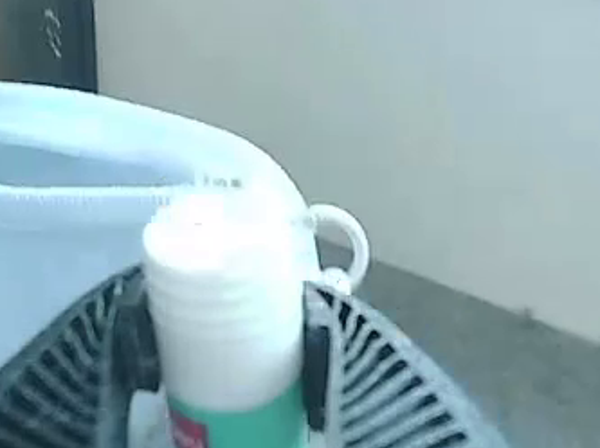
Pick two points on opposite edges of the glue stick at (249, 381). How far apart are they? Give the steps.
Real size ≈ 2.0 cm
Edge pixels: (165, 385), (300, 379)
Size in pixels = sqrt((300 - 165)^2 + (385 - 379)^2) = 135 px
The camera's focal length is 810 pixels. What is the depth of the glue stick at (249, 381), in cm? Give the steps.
Depth = focal length * real size / size in pixels = 810 * 2.0 / 135 = 12.0 cm
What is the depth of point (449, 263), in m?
0.569
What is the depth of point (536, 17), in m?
0.505
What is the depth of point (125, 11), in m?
0.785
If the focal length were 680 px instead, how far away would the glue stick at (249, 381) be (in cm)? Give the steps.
Depth = focal length * real size / size in pixels = 680 * 2.0 / 135 = 10.1 cm
